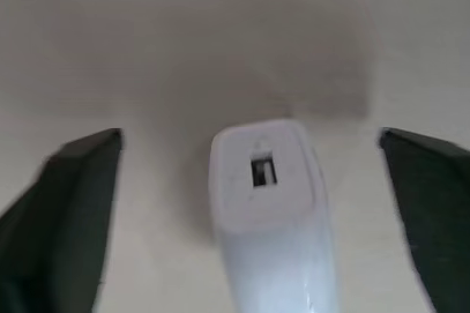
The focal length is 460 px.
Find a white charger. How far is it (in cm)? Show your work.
Location: (271, 247)
Opposite edges: (221, 258), (331, 244)
Apparent span = √((331 − 221)² + (258 − 244)²) = 111 px
Physical span ≈ 2.1 cm
Distance = focal length × physical span / apparent span = 460 × 2.1 / 111 = 8.7 cm
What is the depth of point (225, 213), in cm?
8.7
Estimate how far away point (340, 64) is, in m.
0.102
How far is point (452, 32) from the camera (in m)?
0.099
